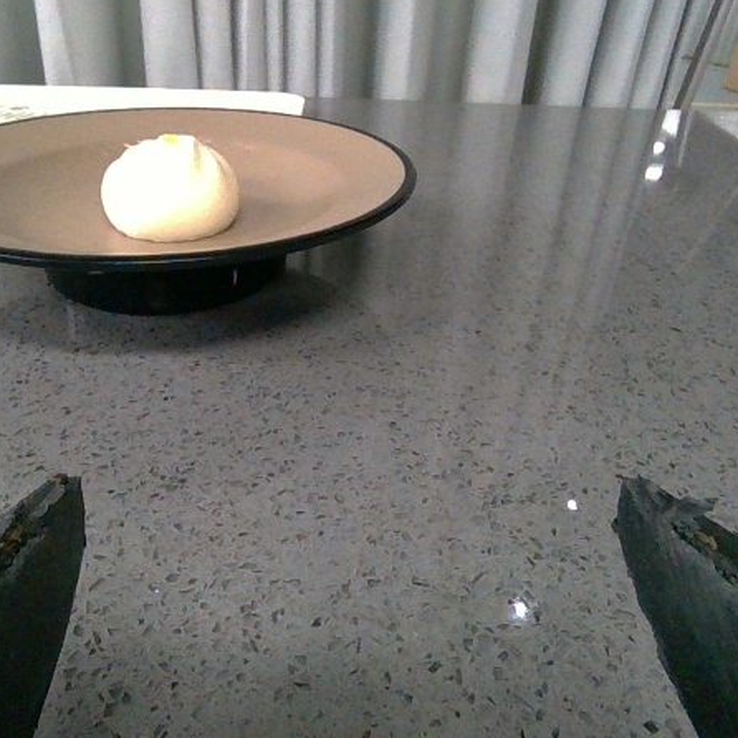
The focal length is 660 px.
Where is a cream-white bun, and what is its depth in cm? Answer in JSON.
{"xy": [171, 191], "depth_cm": 25.7}
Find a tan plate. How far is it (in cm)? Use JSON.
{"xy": [5, 192], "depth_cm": 29.5}
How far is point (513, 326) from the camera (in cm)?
26.5
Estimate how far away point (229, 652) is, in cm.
13.9
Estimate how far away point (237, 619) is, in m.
0.146
